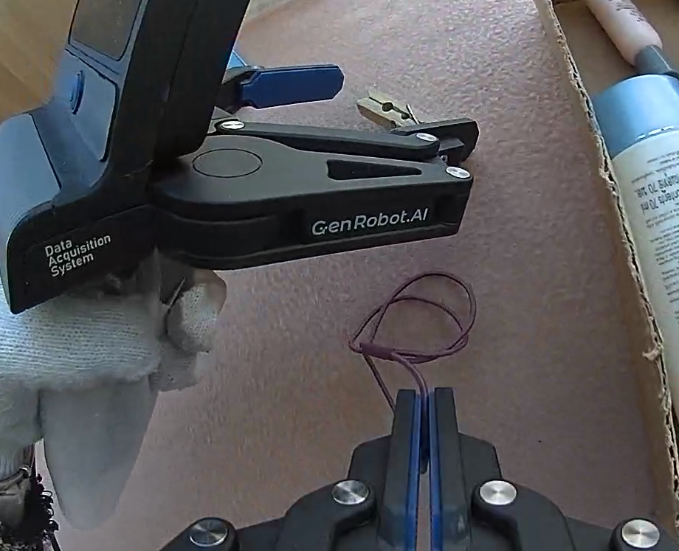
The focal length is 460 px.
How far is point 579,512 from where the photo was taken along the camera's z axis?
0.13 meters

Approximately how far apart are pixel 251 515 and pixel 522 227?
0.598 feet

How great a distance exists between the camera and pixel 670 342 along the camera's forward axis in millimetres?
108

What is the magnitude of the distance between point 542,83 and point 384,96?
76 mm

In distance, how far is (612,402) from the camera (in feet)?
0.44

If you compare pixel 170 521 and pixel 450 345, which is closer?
pixel 450 345

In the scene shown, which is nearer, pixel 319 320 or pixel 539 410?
pixel 539 410

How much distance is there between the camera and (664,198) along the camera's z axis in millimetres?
115

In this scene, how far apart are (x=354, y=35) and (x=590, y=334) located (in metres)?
0.22

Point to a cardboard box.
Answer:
(643,290)

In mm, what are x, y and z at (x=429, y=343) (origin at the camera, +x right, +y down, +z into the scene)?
(35, 27, 178)

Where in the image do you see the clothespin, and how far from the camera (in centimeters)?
[385, 111], 21.0 centimeters

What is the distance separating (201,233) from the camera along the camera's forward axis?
9.4 cm

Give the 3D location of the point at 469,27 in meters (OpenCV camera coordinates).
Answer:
(0.065, -0.136, 0.214)

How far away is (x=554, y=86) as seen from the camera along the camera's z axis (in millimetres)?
180

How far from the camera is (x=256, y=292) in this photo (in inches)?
9.12

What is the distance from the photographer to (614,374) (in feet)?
0.45

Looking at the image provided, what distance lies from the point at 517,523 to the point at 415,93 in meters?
0.20

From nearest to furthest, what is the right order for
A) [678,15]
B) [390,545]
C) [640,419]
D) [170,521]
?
[390,545], [640,419], [678,15], [170,521]
